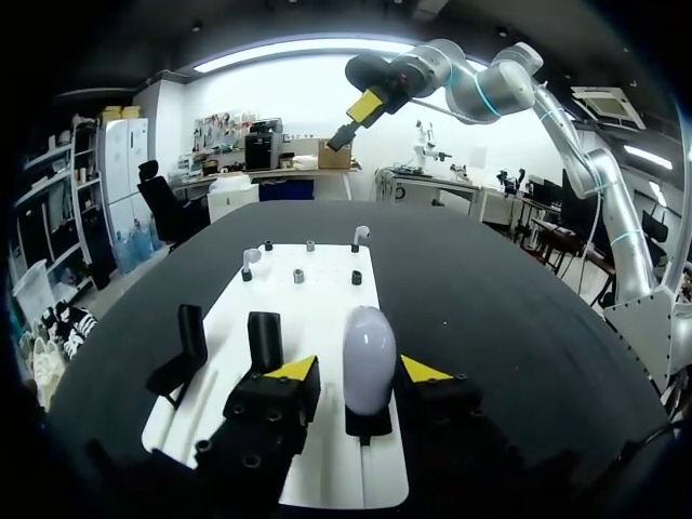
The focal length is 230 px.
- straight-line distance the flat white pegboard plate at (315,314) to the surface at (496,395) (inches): 6.4
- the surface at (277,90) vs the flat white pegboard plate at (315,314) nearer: flat white pegboard plate at (315,314)
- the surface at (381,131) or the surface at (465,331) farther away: surface at (381,131)
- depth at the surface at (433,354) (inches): 6.6
